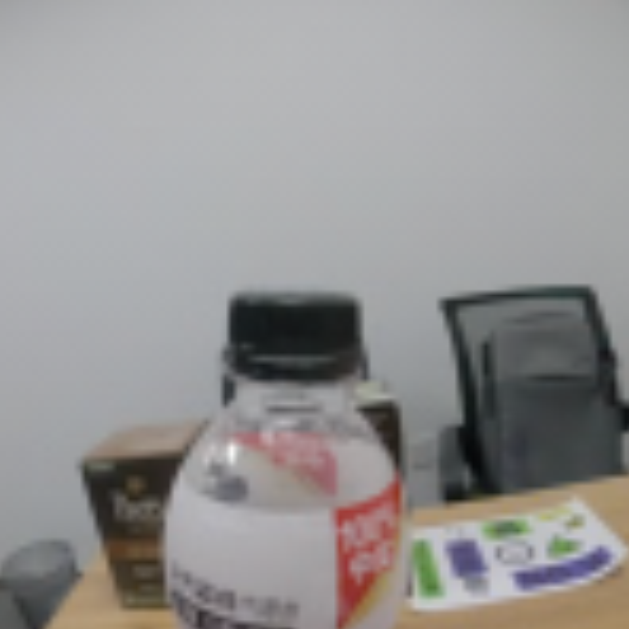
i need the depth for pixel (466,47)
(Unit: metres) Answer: 1.586 m
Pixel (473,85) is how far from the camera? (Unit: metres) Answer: 1.598 m
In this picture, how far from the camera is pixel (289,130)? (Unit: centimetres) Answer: 160.8 cm
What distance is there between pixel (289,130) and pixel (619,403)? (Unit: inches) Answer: 46.3 in
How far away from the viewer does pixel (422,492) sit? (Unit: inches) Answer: 61.7 in
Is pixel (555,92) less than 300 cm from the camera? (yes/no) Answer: Yes
